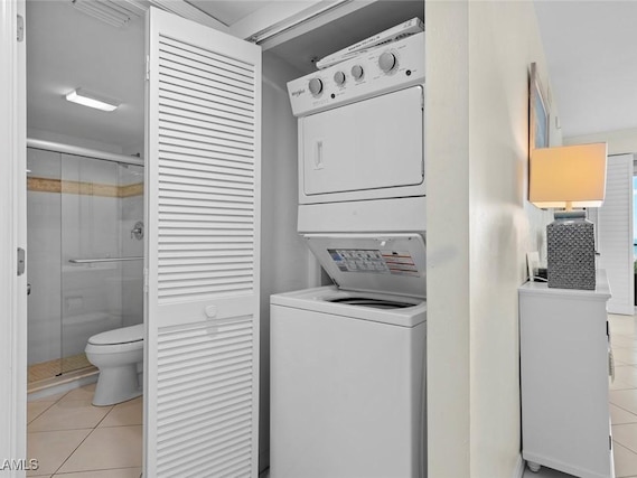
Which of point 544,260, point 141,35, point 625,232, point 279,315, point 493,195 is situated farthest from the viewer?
point 625,232

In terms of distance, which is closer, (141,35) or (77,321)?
(141,35)

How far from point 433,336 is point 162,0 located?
1.71 meters

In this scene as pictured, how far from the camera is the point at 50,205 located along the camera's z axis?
3358 mm

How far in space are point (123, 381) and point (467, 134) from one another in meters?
2.93

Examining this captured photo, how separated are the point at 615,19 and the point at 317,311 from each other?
264cm

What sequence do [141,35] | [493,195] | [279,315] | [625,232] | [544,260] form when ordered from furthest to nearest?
[625,232] → [544,260] → [141,35] → [279,315] → [493,195]

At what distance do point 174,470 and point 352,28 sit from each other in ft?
7.15

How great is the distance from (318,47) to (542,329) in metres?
1.88

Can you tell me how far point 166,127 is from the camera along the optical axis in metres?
1.54

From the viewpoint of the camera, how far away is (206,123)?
5.48ft

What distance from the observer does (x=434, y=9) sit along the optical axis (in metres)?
1.17

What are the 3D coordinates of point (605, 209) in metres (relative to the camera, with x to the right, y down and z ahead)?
(3.96, -0.40, 5.23)

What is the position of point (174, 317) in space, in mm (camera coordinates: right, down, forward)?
(-596, 323, 1565)

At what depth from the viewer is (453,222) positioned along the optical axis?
3.77ft

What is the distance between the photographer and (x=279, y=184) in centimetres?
216

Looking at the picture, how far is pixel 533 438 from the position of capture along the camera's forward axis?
1893mm

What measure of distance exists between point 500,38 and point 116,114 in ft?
10.2

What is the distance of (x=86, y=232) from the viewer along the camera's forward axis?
11.7ft

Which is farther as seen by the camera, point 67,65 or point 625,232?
point 625,232

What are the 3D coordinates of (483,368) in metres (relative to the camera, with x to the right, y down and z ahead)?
(0.55, 0.43, 1.26)

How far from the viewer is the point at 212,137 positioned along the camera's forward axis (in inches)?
66.6

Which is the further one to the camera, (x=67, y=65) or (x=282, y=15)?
(x=67, y=65)
